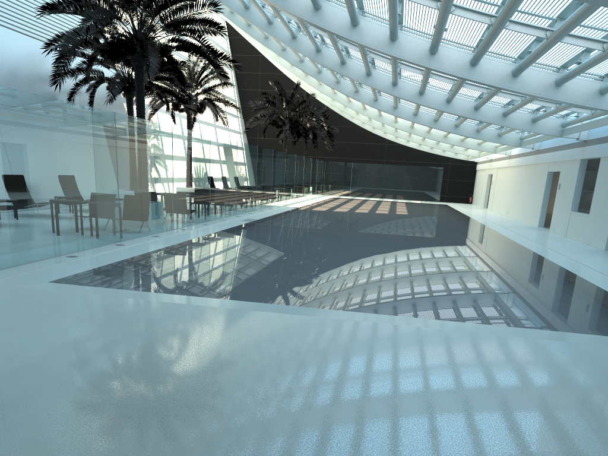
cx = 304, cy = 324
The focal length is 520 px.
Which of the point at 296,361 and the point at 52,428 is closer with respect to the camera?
the point at 52,428

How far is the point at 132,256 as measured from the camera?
32.6 ft

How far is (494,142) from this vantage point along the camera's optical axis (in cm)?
2307

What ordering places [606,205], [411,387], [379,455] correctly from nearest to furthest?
[379,455], [411,387], [606,205]

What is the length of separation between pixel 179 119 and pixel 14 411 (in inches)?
1160

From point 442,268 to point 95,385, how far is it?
8041 millimetres

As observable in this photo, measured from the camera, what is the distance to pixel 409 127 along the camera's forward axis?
29119 millimetres

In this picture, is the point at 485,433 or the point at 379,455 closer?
the point at 379,455

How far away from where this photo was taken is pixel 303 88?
40884 mm

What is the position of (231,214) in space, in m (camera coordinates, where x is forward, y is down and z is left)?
(18.80, -4.01, 2.64)

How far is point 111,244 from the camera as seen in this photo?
35.9 feet

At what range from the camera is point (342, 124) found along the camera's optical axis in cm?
4160

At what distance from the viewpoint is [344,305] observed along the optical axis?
7.11 m

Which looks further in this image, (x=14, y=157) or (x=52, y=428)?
(x=14, y=157)

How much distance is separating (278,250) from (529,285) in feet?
17.3

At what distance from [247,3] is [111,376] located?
1745cm

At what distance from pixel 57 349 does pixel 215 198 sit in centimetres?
1305

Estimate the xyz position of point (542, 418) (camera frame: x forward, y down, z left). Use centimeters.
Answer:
(389, 71, -179)

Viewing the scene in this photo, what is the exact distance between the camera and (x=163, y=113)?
27852mm

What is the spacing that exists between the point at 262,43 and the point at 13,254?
19613 millimetres

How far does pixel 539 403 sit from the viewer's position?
4155mm

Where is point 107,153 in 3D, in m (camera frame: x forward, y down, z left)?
(10.45, -3.45, 3.97)

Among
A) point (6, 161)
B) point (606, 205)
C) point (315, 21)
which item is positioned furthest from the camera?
point (606, 205)
